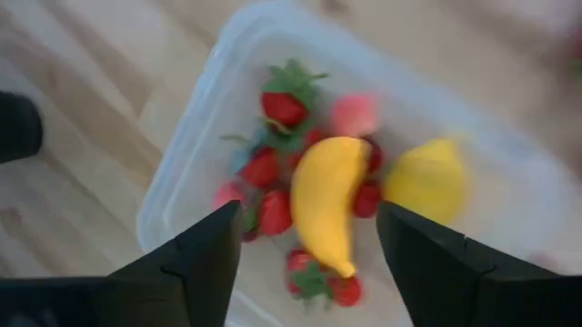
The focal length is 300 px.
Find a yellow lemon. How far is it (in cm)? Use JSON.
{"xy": [427, 182], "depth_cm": 17.4}
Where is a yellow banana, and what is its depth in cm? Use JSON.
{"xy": [325, 200], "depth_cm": 18.1}
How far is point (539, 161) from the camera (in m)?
0.177
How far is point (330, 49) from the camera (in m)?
0.203
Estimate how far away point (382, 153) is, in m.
0.203
